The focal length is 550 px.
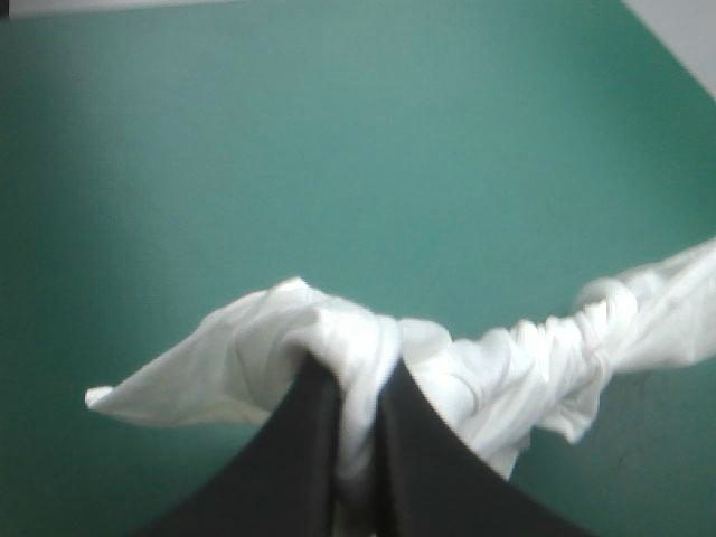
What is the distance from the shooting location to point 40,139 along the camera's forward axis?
53.3 cm

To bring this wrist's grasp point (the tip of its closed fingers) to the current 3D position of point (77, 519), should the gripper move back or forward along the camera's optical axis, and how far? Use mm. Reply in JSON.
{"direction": "forward", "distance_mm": 257}

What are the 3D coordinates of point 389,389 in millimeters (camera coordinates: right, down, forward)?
(6, 26, 96)

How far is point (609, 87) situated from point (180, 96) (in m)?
0.548

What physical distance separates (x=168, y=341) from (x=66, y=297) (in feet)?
0.299

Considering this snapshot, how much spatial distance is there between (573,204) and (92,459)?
52.2cm

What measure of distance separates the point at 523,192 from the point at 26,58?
0.547m

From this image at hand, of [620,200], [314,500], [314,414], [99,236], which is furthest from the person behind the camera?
[620,200]

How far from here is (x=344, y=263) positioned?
1.715 feet

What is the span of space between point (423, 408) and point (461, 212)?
0.507 meters

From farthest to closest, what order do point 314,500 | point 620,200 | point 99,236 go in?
point 620,200 > point 99,236 > point 314,500

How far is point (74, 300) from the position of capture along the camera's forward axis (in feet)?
1.493

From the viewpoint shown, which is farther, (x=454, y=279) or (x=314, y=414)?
(x=454, y=279)

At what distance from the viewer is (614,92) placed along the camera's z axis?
2.433ft

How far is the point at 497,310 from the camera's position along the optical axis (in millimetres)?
527

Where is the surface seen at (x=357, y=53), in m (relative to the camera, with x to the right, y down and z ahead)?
(0.004, -0.233, 0.689)

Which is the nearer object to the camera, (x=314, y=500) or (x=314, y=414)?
(x=314, y=500)

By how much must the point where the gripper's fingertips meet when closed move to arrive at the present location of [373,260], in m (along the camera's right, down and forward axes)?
(0.016, -0.013, 0.410)

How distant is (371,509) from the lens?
0.336 feet

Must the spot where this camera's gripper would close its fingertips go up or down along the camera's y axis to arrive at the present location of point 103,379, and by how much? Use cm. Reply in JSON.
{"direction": "down", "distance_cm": 7.5}

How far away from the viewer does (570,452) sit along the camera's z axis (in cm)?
46.6

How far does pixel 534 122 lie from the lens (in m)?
0.680

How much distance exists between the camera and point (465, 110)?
0.670 metres

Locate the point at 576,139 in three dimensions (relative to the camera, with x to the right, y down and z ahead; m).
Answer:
(0.270, -0.124, 0.677)

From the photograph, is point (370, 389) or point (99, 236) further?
point (99, 236)

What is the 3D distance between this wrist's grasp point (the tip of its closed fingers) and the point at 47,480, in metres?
0.366

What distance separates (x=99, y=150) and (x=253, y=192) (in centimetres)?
15.2
